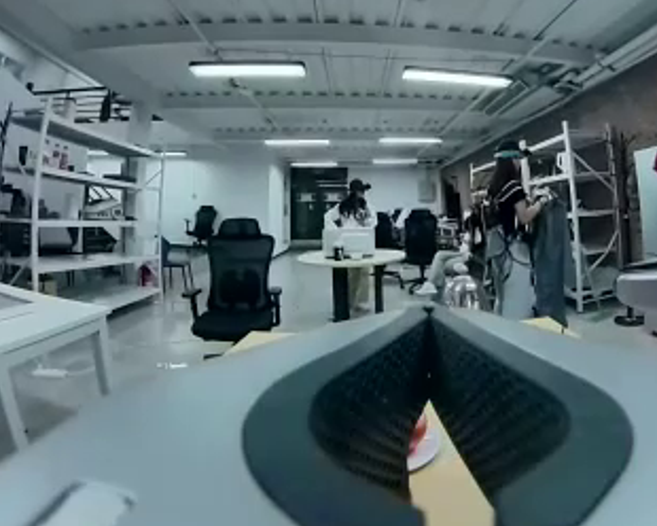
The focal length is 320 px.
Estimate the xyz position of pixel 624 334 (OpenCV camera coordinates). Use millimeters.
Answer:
(2258, 768, 1957)

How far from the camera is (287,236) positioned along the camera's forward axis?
5.598 meters

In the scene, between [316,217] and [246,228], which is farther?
[316,217]

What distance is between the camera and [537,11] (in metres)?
1.709

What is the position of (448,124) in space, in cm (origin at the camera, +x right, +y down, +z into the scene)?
(179.6, -209.6, 432.7)

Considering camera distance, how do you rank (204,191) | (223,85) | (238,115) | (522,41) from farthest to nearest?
(204,191), (238,115), (223,85), (522,41)

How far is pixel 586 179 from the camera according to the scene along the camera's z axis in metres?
2.582

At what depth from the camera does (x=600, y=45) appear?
6.445ft

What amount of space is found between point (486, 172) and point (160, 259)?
4637 millimetres

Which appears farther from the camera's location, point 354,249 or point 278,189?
point 278,189

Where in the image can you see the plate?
(418, 440)

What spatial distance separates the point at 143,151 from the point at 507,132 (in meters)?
5.076

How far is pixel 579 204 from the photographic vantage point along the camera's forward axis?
2.983 m

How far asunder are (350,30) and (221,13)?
3.859ft

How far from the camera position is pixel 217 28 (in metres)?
2.421

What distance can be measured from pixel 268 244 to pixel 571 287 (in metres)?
2.923

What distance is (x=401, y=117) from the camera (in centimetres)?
445.0

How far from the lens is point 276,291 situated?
7.597ft
